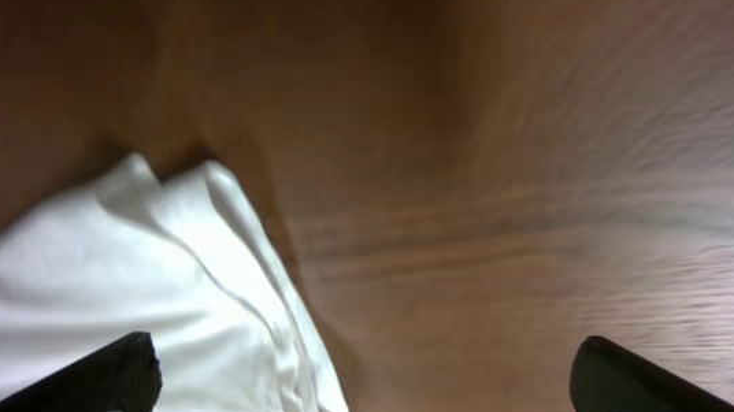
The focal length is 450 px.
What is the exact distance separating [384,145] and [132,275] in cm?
14.3

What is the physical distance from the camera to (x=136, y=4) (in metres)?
0.15

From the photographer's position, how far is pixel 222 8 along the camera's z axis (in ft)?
0.48

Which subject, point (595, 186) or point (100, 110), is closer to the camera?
point (595, 186)

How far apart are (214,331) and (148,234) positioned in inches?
2.16

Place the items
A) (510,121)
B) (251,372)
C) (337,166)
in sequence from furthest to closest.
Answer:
(251,372), (337,166), (510,121)

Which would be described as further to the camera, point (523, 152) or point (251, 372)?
point (251, 372)

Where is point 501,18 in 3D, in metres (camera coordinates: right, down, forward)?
(0.038, -0.053, 0.124)

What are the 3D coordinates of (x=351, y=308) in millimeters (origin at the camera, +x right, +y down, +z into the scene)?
(-6, 42, 184)

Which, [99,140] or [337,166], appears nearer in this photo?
[337,166]

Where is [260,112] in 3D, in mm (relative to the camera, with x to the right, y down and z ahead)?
(-38, -33, 158)

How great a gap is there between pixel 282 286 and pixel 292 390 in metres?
0.06

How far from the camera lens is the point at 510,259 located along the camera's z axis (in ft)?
0.51

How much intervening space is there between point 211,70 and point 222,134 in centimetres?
2.4

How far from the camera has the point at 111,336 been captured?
0.775 ft

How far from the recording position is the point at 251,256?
0.19m

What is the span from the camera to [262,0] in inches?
5.54

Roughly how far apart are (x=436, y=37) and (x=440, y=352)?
0.12 meters

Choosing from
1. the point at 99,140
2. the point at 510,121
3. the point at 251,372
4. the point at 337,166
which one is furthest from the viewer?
the point at 251,372

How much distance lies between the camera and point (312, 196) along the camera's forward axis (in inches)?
6.55

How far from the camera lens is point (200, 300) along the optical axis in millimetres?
205

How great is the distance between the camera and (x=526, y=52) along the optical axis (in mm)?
126

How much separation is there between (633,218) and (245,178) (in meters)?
0.14
